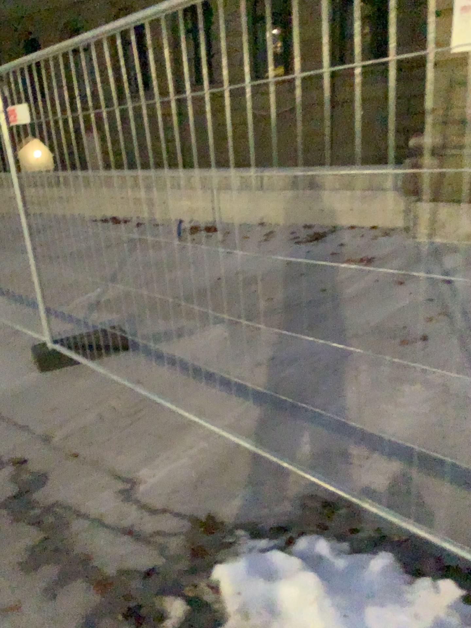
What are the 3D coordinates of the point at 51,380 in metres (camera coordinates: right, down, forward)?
(-1.25, 0.50, 3.52)

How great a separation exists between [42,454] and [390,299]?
3147 millimetres

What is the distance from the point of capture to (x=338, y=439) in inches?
102

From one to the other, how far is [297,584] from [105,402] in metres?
1.83

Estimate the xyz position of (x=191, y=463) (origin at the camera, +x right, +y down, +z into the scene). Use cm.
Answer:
(-21, 75, 247)

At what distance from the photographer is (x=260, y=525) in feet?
6.64

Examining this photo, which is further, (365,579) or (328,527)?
(328,527)

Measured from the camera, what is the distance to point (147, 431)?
9.14 feet

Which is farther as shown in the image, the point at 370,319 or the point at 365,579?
the point at 370,319

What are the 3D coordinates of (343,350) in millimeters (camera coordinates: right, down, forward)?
(764, 306, 3617)

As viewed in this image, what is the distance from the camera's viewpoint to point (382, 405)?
2.88m

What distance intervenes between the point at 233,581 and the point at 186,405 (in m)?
1.39

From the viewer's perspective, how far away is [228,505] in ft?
7.10

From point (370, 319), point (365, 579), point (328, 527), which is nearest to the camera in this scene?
point (365, 579)

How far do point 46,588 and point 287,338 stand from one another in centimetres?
244

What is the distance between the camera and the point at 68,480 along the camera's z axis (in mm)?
2424

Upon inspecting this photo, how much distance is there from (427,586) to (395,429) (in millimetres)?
1123

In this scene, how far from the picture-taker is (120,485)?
92.8 inches

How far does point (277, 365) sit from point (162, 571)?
177 cm

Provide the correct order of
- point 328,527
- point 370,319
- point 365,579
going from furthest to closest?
point 370,319
point 328,527
point 365,579

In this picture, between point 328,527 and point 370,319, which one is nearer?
point 328,527

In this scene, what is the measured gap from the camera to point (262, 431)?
267 cm

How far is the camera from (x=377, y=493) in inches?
83.0
